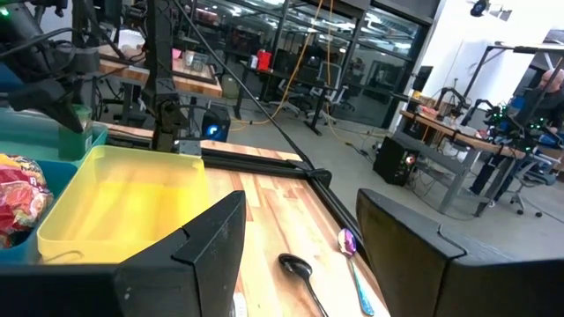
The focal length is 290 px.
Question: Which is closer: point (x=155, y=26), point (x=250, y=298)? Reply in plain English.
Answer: Point (x=250, y=298) is nearer the lens.

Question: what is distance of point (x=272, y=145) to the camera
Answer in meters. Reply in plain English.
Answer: 3.48 metres from the camera.

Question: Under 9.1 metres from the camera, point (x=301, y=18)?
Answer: Yes.

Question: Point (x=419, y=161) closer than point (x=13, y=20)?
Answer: No.

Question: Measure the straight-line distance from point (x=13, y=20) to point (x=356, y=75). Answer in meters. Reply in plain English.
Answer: Roughly 5.13 metres.

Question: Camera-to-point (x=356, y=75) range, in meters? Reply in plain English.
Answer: Estimated at 5.08 metres.

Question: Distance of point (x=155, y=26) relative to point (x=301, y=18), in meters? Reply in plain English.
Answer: Best guess: 4.17 metres.

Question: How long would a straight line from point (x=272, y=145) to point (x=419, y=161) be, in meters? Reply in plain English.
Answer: It comes to 1.79 metres.

